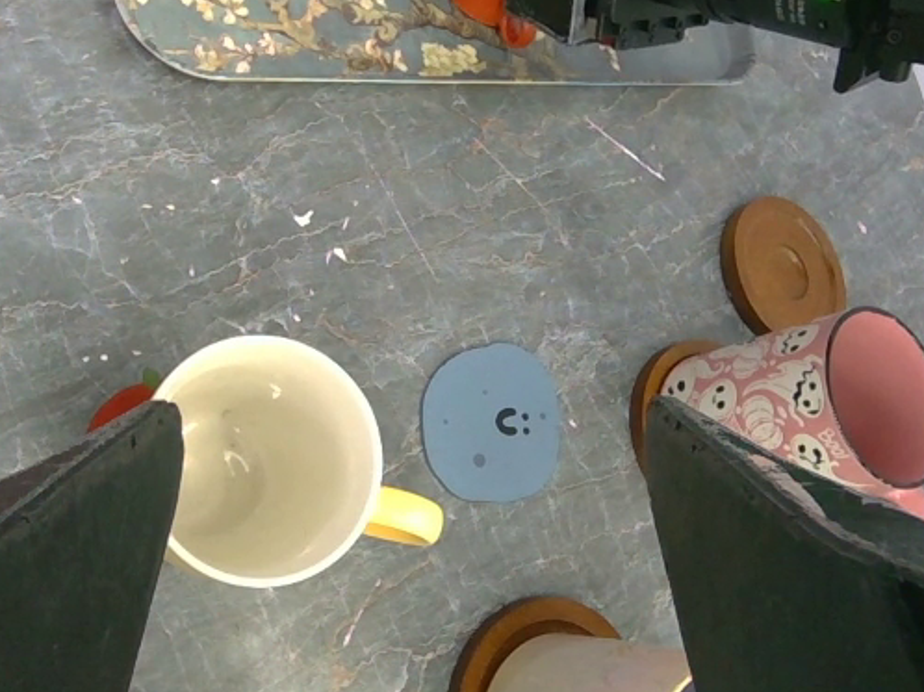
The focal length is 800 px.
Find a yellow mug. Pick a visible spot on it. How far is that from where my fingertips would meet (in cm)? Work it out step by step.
Where the fingertips would meet: at (408, 418), depth ≈ 14.9 cm
Yellow mug: at (282, 496), depth ≈ 33.6 cm
Ahead = object depth - fingertip depth = 33.6 - 14.9 = 18.7 cm
Right of the fingertips ≈ -5.5 cm
Down from the fingertips ≈ 5.6 cm
Total distance = sqrt(ahead^2 + right^2 + down^2) = sqrt(18.7^2 + (-5.5)^2 + 5.6^2) = 20.3 cm
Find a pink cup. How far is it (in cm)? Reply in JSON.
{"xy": [824, 390], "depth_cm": 35.7}
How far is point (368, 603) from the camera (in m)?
0.368
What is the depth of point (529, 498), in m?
0.421
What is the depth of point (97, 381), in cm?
34.0
